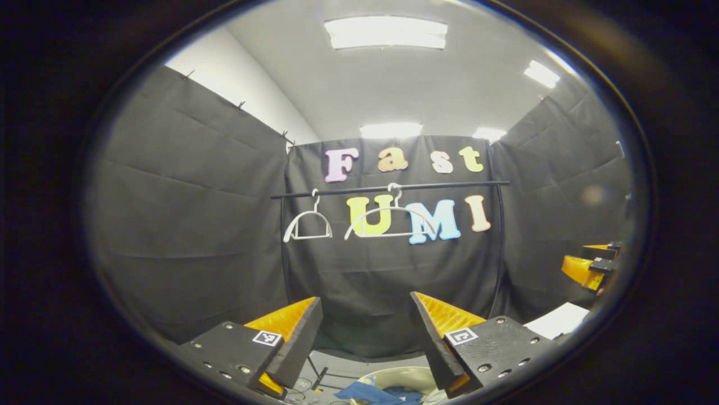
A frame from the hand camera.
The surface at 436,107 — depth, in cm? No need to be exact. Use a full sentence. Measured from the camera, the surface at 436,107 is 228 centimetres away.
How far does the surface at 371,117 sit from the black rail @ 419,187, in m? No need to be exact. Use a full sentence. distance from the black rail @ 419,187 to the surface at 371,117 is roughly 2.73 metres
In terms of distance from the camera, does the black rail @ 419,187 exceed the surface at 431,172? Nope.
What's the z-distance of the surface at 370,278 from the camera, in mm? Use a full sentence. The depth of the surface at 370,278 is 1066 millimetres.
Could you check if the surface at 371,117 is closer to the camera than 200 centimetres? Nope.
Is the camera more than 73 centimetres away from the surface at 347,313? Yep.
